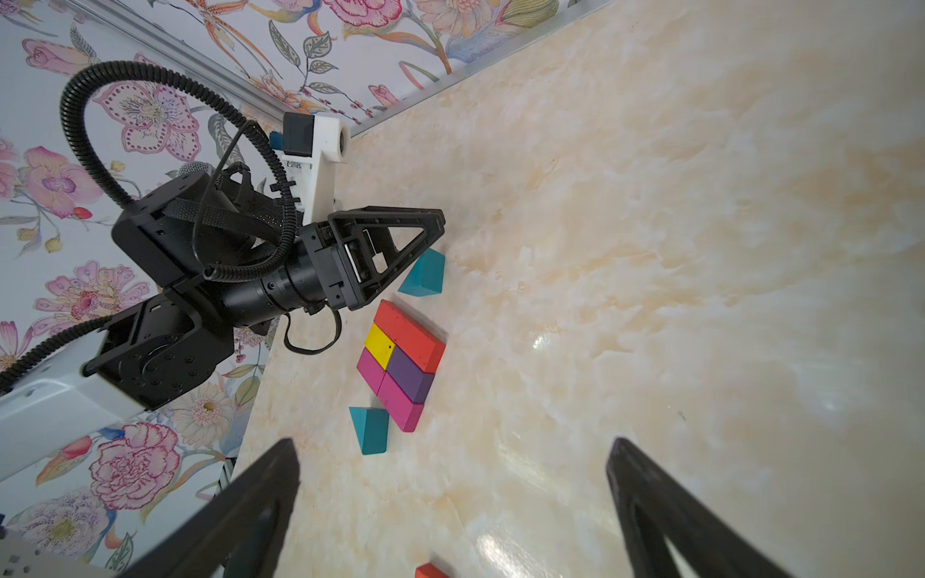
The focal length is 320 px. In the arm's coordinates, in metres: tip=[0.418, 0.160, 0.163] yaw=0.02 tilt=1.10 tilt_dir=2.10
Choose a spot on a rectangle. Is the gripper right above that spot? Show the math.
Rectangle: at (401, 364)
Going straight down, the gripper lands at: (627, 449)
Gap right in the picture ~ -0.208 m
Gap up in the picture ~ 0.071 m
Picture right, in the arm's axes = (cos(yaw), sin(yaw)) = (cos(0.02), sin(0.02)) = (1.000, 0.020)
Picture up, in the arm's axes = (-sin(yaw), cos(yaw)) = (-0.020, 1.000)
Move = gap right * picture right + gap up * picture up = -0.208 * (1.000, 0.020) + 0.071 * (-0.020, 1.000) = (-0.209, 0.067) m
Goal = tip + move = (0.418, 0.160) + (-0.209, 0.067) = (0.209, 0.227) m
Length of the move = sqrt((-0.209)**2 + 0.067**2) = 0.219 m
Lined up (within 0.02 m)? 0.219 >= 0.02, so no
